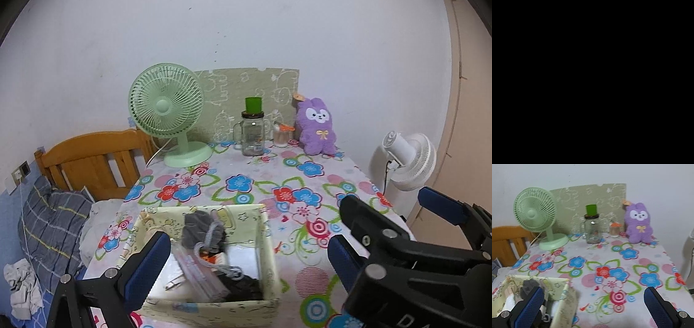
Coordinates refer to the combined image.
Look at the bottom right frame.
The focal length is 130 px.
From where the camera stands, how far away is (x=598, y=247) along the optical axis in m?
0.59

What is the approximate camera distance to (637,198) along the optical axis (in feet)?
2.06

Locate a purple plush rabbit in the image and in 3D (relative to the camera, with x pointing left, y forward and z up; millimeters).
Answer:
(639,223), at (-223, 570, 112)

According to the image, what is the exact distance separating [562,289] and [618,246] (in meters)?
0.37

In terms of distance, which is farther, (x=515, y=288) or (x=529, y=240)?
(x=529, y=240)

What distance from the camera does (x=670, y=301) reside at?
281mm

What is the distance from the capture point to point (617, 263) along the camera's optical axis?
1.524 feet

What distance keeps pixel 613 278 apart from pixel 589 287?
0.08m

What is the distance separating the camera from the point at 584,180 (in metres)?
0.61

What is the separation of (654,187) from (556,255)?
2.070 ft

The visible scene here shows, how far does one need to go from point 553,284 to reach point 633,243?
1.441ft

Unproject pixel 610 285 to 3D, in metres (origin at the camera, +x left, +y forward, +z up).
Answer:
(-0.056, 0.372, -0.122)

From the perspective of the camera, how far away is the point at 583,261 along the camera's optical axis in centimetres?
50.0

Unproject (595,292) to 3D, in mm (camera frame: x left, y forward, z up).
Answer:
(-7, 354, -138)

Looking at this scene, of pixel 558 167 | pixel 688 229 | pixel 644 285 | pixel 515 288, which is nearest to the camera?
pixel 515 288

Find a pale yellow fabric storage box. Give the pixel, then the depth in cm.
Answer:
(562,318), 20.5 cm

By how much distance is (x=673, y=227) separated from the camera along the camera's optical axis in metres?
0.68

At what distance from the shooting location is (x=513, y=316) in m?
0.06

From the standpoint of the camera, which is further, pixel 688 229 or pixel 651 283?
pixel 688 229
